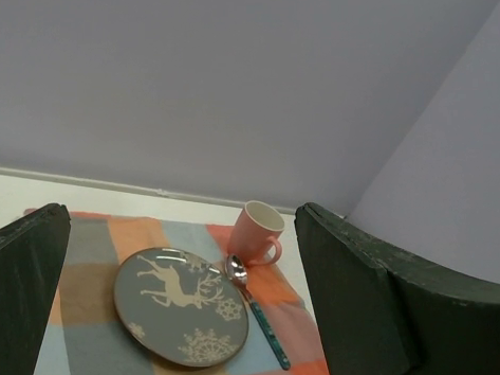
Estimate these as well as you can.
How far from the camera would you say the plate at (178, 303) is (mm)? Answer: 614 mm
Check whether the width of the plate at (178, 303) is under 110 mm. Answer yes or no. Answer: no
